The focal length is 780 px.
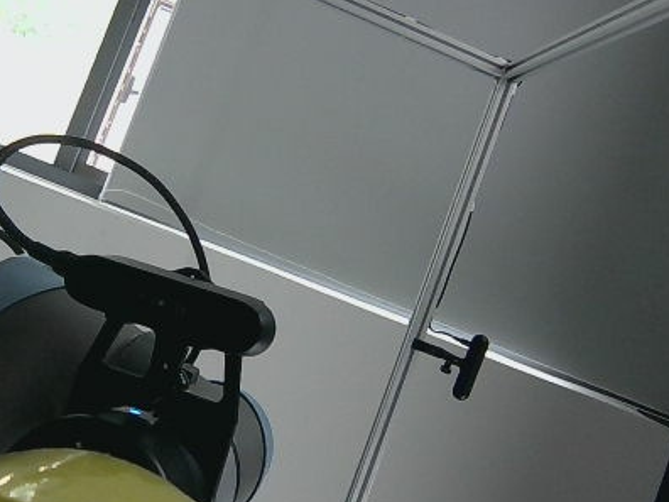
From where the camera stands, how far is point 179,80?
8.211 feet

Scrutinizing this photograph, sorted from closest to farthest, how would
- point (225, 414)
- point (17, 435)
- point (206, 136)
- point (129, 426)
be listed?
point (129, 426) < point (225, 414) < point (17, 435) < point (206, 136)

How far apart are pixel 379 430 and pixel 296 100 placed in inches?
56.78

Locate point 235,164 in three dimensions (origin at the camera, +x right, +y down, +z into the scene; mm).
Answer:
(-323, -282, 2544)

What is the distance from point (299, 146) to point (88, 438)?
7.607 feet

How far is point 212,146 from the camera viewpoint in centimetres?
252.8

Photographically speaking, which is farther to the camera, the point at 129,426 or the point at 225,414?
the point at 225,414

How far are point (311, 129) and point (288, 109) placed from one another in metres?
0.103

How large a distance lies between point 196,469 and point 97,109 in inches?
101.53

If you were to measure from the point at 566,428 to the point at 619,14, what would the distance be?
6.018 ft

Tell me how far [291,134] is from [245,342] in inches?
89.85

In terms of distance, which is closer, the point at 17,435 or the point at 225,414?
the point at 225,414

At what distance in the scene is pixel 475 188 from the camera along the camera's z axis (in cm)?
145.6

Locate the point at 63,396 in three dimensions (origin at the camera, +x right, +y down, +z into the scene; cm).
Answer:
(-13.5, 7.2, 38.1)

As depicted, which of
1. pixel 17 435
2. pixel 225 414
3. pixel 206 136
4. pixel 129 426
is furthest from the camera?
pixel 206 136

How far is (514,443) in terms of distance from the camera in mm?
2674

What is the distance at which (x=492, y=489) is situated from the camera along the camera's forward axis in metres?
2.664

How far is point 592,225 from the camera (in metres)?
2.801

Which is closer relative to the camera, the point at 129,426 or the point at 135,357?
the point at 129,426

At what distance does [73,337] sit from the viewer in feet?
1.310

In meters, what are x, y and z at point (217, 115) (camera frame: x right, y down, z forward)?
(-0.383, -0.442, 2.527)

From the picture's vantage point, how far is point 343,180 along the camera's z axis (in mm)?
2605

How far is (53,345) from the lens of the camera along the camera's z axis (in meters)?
0.393
